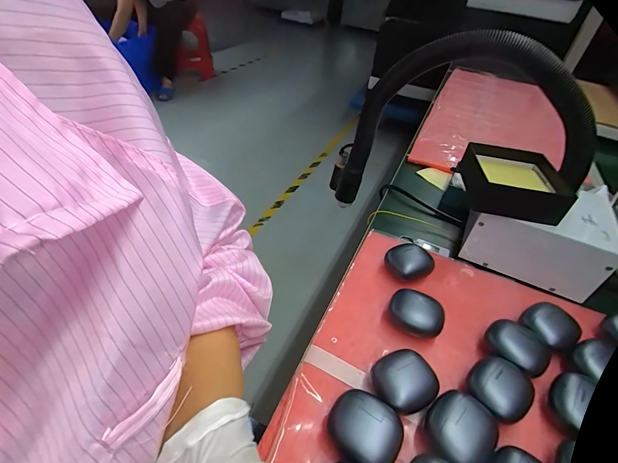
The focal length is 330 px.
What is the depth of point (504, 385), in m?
0.288
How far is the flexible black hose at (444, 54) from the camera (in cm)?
45.8
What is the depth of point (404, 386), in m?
0.283
